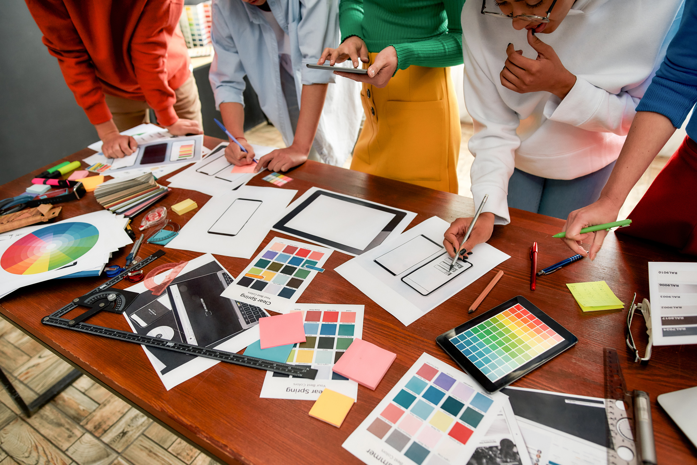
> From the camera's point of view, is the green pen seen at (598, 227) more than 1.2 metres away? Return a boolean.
false
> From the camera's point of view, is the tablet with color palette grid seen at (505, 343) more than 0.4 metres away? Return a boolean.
true
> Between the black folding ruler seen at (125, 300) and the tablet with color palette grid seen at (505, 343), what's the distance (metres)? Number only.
0.690
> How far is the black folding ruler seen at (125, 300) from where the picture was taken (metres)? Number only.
0.843
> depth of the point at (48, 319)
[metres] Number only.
0.812
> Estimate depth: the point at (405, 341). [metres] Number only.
0.735
